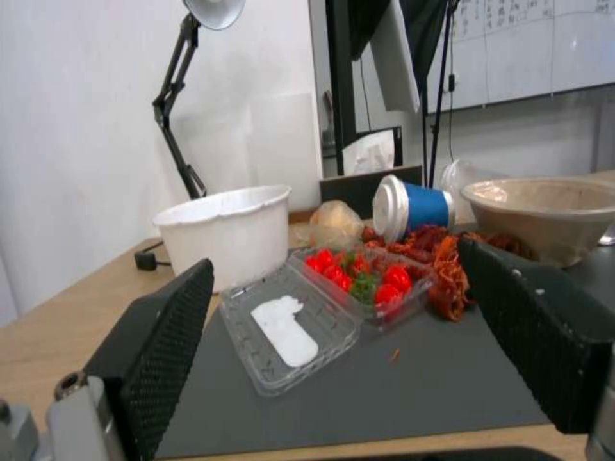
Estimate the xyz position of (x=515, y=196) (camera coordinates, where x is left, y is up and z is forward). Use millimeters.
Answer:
(-320, 47, 486)

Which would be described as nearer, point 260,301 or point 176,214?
point 260,301

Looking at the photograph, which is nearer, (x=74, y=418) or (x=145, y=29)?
(x=74, y=418)

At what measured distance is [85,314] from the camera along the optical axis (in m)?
0.482

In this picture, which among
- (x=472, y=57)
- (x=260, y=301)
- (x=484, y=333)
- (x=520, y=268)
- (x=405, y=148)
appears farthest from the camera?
(x=405, y=148)

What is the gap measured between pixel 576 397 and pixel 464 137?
10.433ft

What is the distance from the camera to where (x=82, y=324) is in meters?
0.450

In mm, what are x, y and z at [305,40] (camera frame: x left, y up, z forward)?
(8, 359, 764)

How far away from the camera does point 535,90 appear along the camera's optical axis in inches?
95.10

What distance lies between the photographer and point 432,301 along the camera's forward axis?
343 millimetres

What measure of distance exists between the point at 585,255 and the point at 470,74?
2.435m

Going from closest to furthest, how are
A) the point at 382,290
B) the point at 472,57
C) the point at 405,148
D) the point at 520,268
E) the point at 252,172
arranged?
the point at 520,268, the point at 382,290, the point at 252,172, the point at 472,57, the point at 405,148

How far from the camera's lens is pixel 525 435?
0.672 ft

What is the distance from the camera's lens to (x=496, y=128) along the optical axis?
282.9 centimetres

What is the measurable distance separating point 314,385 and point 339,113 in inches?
33.40

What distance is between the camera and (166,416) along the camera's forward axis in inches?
3.54

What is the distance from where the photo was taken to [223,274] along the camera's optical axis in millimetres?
463

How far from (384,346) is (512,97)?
2.760 m

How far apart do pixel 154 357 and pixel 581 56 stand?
325.6 centimetres

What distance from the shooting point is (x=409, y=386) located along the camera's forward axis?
0.256 meters

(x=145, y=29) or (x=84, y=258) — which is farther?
(x=84, y=258)

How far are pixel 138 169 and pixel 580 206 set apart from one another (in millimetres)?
936

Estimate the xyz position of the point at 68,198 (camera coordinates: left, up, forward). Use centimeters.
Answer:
(67.4, 8.0, 86.8)
